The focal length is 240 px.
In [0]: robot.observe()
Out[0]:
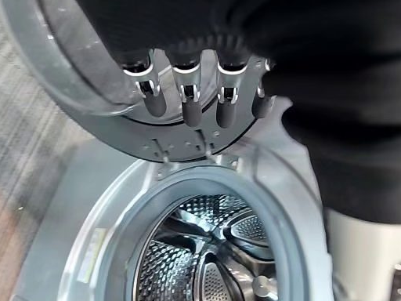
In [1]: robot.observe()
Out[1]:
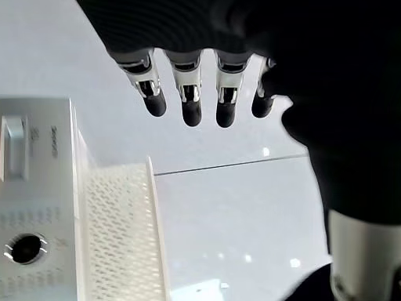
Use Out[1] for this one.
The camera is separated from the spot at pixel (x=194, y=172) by 34.1 inches.
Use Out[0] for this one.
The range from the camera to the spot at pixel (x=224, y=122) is 9.1 inches.
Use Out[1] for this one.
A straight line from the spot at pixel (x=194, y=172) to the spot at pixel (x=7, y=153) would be 21.6 inches long.
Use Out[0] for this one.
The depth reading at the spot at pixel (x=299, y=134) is 2.7 inches.
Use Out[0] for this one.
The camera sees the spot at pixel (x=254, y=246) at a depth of 27.1 inches.
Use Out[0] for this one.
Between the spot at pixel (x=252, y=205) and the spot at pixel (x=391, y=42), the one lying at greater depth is the spot at pixel (x=252, y=205).
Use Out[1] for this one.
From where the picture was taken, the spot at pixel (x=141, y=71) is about 5.1 inches away.
